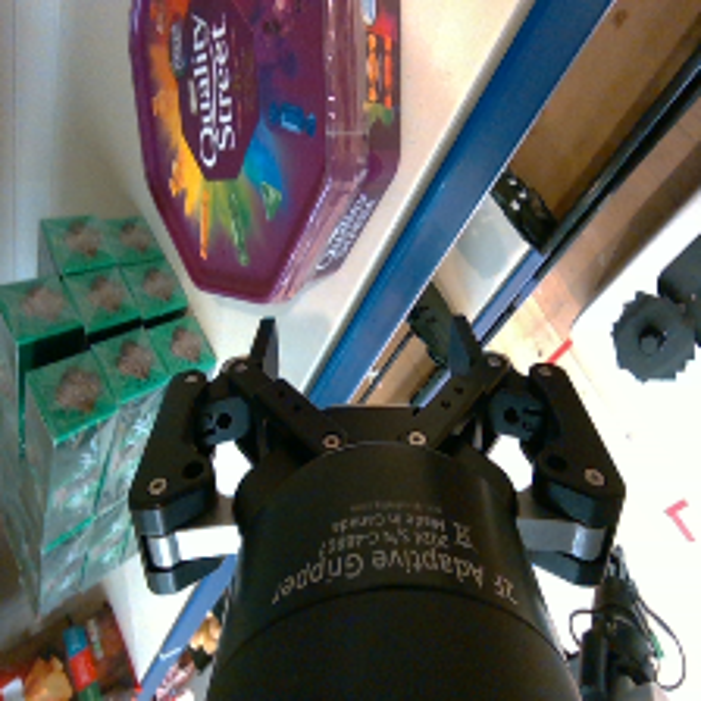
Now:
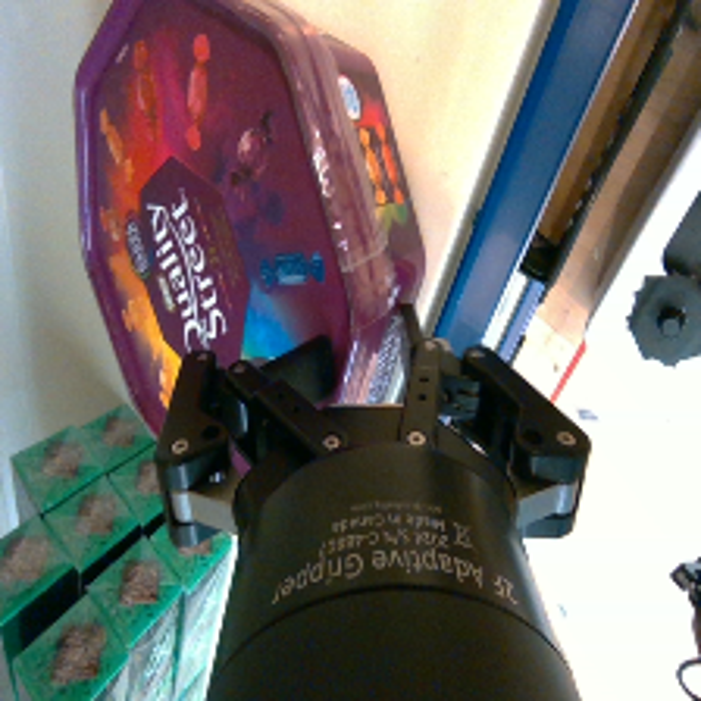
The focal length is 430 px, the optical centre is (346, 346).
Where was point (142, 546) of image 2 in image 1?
[140, 333]
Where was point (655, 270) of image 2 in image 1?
[649, 289]
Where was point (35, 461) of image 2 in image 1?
[61, 231]
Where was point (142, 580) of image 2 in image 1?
[137, 359]
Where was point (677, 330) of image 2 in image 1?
[654, 349]
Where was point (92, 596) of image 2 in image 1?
[94, 353]
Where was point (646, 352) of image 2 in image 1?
[622, 362]
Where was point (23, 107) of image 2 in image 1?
out of view
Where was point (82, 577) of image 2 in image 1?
[88, 336]
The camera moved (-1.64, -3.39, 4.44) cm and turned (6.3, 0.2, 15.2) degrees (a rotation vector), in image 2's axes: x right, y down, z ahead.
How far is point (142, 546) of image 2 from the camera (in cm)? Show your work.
In image 1: (140, 333)
Lens distortion: too large to triangulate
Depth ≈ 31.7 cm
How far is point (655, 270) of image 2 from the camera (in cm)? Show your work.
In image 1: (649, 289)
Lens distortion: too large to triangulate
Depth ≈ 66.3 cm
